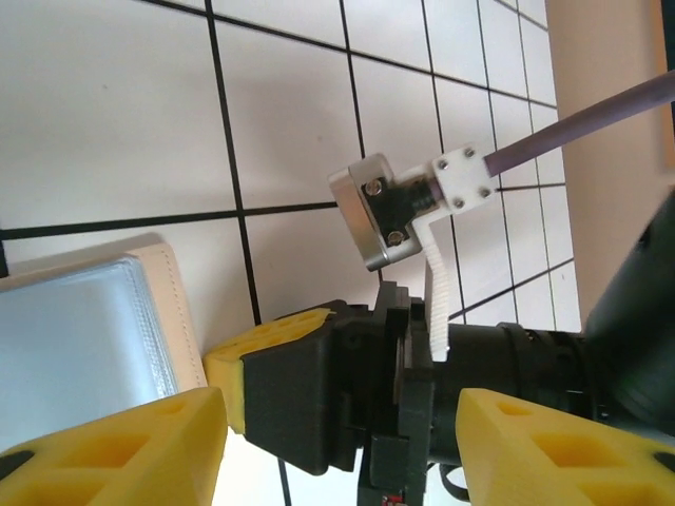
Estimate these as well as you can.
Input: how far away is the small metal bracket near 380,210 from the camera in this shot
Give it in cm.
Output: 13.9
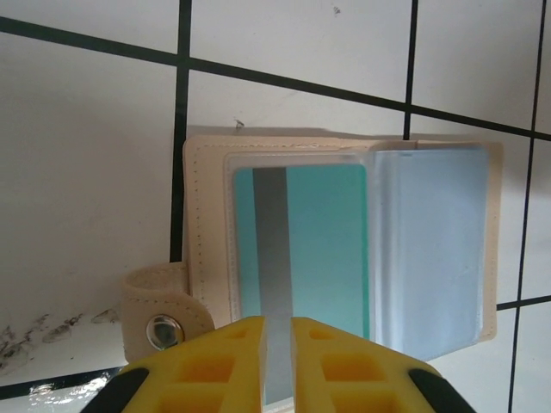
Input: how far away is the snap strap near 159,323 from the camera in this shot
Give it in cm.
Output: 8.5
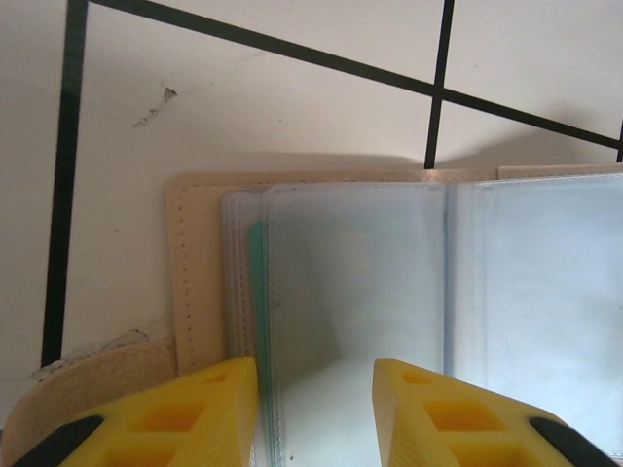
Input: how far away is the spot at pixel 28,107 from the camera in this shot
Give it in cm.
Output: 8.1
